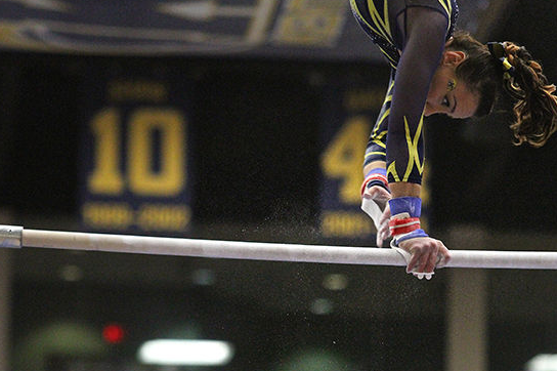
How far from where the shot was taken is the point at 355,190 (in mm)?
13404

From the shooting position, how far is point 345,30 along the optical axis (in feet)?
41.9

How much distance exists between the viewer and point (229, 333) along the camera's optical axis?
16.4 metres

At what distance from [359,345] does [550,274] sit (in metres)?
2.53

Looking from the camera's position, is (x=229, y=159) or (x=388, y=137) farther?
(x=229, y=159)

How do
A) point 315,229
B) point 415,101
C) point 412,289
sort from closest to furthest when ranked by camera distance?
point 415,101 < point 412,289 < point 315,229

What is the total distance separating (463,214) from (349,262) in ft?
30.9

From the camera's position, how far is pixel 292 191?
522 inches

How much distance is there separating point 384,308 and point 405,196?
750 centimetres

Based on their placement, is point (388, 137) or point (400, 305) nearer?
point (388, 137)

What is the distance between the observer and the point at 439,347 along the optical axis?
15.6m

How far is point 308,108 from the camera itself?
13836 millimetres

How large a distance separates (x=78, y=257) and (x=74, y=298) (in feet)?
1.13

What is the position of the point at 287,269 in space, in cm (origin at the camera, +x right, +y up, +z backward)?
(6, -53, -1267)

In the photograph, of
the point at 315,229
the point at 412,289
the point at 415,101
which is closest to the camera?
the point at 415,101

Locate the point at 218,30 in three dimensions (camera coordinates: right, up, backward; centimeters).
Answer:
(-39, 100, -1282)

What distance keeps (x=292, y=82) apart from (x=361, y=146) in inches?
27.8

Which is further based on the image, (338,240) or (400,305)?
(338,240)

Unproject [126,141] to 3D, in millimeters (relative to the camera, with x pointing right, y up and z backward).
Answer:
(-1072, 307, -13997)

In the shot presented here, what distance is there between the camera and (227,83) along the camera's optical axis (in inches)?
552

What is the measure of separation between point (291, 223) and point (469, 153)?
1638mm

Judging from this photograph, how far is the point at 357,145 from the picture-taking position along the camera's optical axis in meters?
13.6

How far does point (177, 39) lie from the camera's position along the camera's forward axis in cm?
1311
